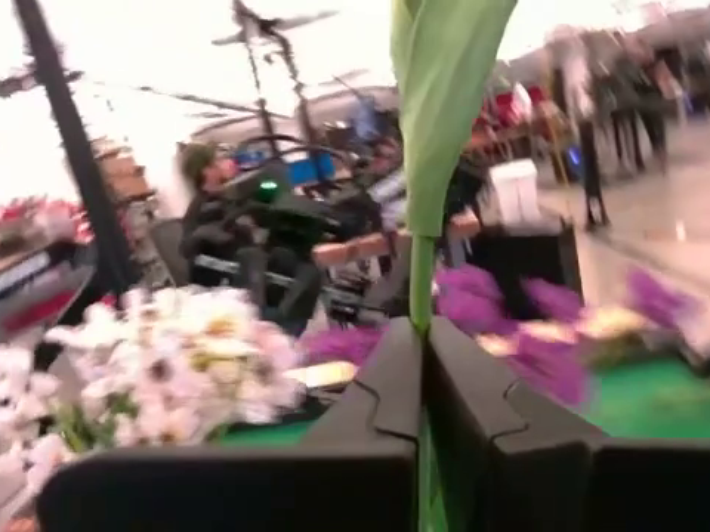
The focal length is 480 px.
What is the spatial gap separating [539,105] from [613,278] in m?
2.391

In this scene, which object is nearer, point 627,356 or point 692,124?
point 627,356

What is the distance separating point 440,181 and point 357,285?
42.2 cm

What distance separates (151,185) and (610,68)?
4.665 meters

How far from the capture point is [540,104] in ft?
15.773

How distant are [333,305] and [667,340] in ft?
1.659

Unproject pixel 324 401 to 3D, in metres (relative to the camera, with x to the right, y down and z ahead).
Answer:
(-0.044, 0.198, 0.704)

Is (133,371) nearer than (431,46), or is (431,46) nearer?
(431,46)

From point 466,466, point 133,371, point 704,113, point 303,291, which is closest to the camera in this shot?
point 466,466

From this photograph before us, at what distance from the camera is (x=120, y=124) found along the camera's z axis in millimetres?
4527

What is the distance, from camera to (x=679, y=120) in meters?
4.714

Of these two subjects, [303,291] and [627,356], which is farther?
[627,356]

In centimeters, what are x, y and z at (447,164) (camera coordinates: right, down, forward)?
(1.9, -2.1, 10.0)

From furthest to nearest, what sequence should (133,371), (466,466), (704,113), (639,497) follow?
1. (704,113)
2. (133,371)
3. (466,466)
4. (639,497)

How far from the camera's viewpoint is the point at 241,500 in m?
0.035

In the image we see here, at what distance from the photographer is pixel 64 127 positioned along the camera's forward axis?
63.6cm

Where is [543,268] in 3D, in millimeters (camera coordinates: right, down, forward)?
(1018, 11, 2558)

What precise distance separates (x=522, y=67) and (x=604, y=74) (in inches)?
31.86

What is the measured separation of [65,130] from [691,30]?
18.701 feet

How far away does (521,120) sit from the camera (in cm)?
486.7

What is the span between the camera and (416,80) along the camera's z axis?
10.0 centimetres

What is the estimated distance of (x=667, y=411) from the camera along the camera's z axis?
0.539m

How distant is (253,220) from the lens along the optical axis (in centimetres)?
50.0
